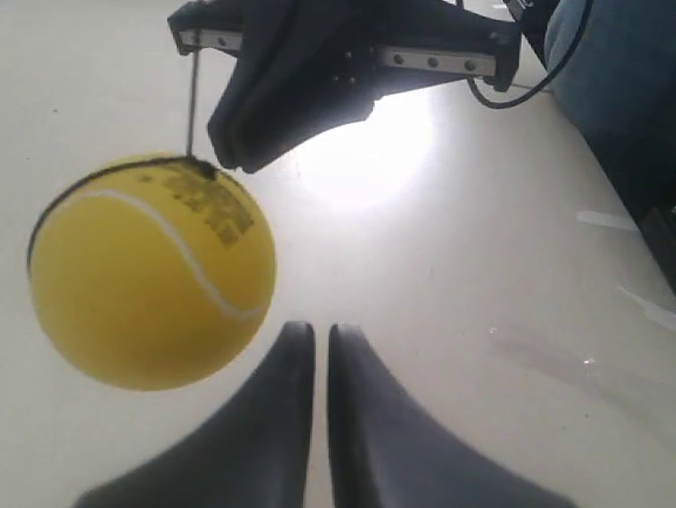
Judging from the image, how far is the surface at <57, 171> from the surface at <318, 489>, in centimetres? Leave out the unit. 30.8
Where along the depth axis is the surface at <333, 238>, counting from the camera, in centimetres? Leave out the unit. 42.9
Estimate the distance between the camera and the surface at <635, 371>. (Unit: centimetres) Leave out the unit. 37.7
